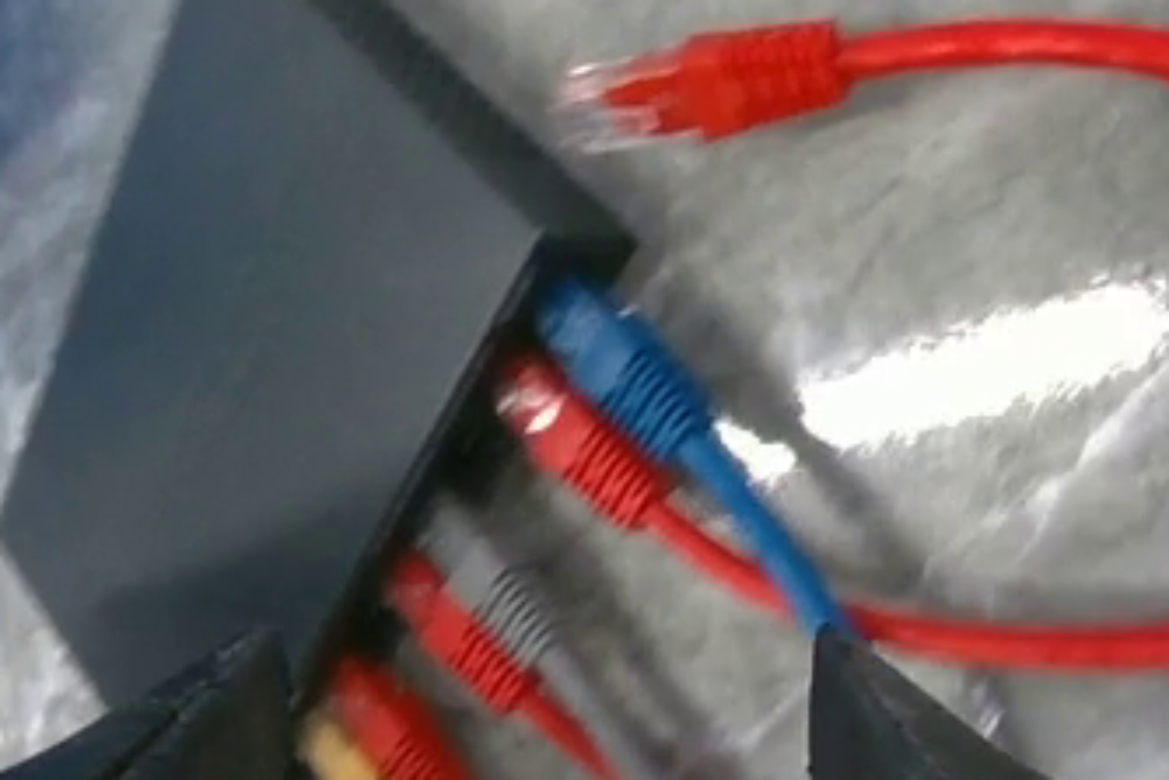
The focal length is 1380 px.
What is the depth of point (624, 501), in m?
0.22
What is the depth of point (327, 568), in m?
0.25
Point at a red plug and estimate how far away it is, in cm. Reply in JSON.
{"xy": [722, 82], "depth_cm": 19.2}
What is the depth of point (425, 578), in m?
0.25
